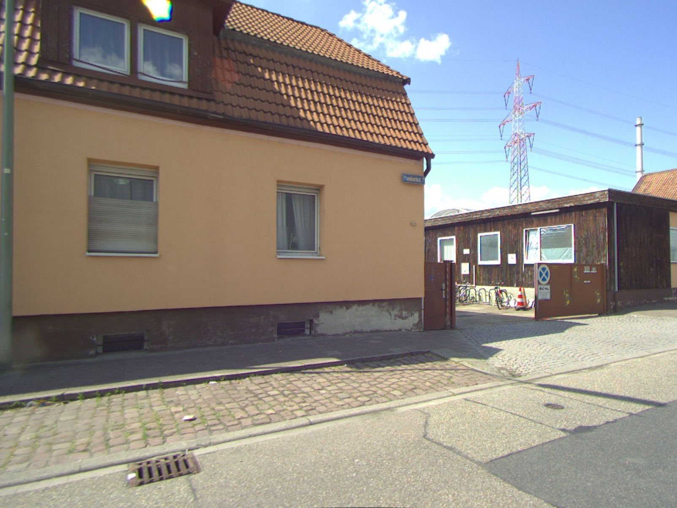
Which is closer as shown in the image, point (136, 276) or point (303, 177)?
point (136, 276)

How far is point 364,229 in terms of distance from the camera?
30.0ft

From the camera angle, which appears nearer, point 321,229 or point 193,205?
point 193,205

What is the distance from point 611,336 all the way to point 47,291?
35.3ft

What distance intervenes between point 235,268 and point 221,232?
0.68 m

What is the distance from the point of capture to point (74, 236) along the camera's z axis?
676 cm

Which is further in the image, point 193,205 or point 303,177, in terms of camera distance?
point 303,177

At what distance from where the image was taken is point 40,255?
21.6ft

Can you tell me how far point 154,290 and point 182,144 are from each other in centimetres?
247

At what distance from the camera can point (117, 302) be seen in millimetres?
6991

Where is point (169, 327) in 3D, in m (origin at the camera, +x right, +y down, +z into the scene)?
(-2.89, 1.22, 7.38)

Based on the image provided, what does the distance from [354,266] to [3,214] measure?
580 centimetres

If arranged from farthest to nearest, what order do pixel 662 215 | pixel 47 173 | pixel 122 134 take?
pixel 662 215 > pixel 122 134 > pixel 47 173

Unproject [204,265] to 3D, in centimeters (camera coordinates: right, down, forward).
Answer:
(-238, 20, 761)

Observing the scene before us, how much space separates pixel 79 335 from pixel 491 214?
16.2 m

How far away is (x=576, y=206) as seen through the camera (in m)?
14.8

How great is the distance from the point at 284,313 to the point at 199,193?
269cm

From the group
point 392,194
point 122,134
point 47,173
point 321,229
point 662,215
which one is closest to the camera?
point 47,173

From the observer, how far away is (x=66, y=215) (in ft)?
22.0

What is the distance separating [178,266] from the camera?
7.44 metres

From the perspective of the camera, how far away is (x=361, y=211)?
9131 mm

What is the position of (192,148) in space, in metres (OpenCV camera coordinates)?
(-2.57, -1.79, 7.58)

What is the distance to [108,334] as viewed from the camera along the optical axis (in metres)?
7.26
